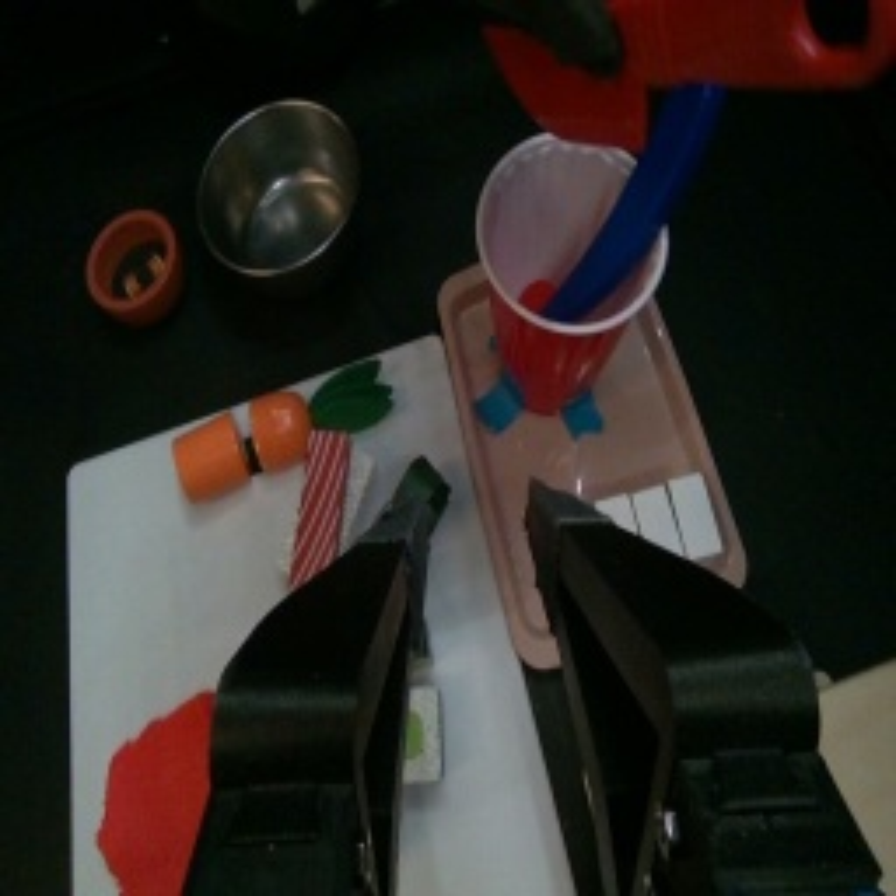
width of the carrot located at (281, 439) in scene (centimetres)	3
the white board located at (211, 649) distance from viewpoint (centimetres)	33
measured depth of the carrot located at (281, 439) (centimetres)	34
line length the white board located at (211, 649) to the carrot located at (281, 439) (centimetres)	10
